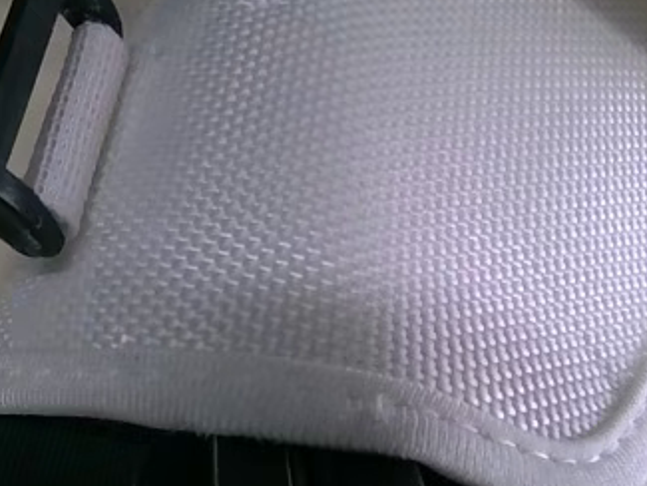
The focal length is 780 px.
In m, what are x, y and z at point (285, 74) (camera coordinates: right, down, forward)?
(-0.004, -0.017, 0.078)

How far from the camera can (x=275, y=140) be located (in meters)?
0.074

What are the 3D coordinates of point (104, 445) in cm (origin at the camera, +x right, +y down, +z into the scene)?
(-1.8, 1.7, 6.2)

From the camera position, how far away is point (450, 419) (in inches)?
2.56

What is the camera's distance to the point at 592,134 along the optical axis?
88 mm

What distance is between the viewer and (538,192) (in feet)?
0.271

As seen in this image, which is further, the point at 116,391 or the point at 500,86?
the point at 500,86

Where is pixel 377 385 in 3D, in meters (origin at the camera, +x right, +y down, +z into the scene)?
(0.004, 0.012, 0.064)

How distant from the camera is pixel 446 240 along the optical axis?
74mm

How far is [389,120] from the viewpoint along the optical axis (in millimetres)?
78

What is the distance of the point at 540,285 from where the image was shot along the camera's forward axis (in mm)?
77

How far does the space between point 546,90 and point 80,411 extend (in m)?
0.059

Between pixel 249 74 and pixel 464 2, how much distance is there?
0.027m

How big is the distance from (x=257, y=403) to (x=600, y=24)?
6.1cm

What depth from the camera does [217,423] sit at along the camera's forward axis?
62 mm

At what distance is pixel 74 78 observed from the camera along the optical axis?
0.078 meters
